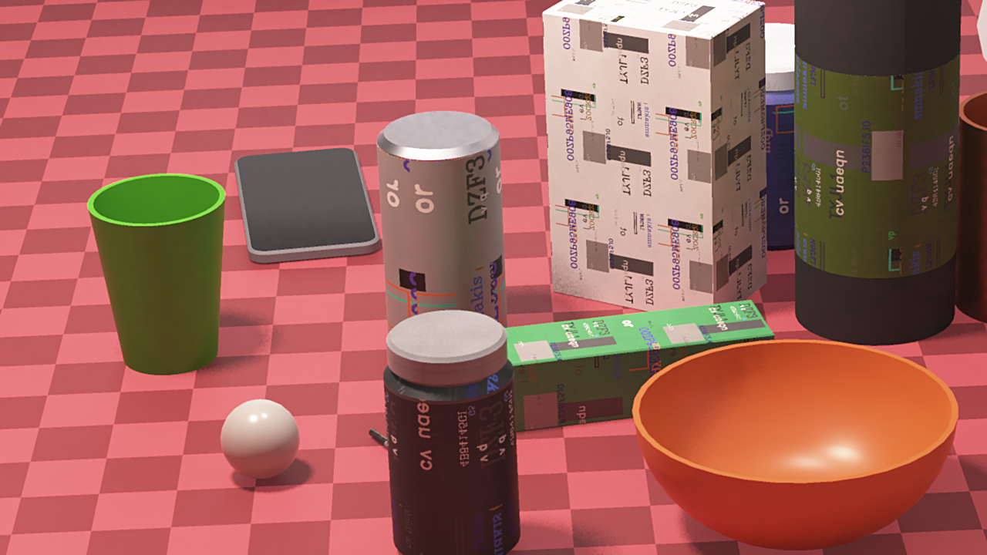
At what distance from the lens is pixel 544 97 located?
204.5cm

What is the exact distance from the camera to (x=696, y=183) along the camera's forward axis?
5.491 ft

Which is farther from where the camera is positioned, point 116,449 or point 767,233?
point 767,233

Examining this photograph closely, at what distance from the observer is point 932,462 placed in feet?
4.70

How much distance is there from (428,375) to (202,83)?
0.72 metres

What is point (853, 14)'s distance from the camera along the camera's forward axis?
1598 mm

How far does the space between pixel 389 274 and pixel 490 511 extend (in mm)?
259

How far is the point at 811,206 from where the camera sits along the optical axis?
65.34 inches

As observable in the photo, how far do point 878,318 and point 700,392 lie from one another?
17.1cm

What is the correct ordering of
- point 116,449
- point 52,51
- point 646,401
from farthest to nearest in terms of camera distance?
point 52,51 > point 116,449 > point 646,401

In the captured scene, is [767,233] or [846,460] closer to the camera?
[846,460]

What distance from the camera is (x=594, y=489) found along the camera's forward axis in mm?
1531

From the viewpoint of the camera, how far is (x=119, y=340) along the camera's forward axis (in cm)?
168.5

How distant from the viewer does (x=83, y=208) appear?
1899 millimetres

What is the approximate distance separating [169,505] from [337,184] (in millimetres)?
405

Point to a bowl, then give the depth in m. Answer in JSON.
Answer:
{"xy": [795, 436], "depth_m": 1.540}

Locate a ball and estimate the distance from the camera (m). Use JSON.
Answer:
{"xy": [260, 438], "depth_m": 1.533}

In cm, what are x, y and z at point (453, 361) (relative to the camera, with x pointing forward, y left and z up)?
(141.3, 1.9, -3.8)

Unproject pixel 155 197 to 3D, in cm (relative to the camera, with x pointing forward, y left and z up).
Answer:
(169.4, 18.5, 4.4)
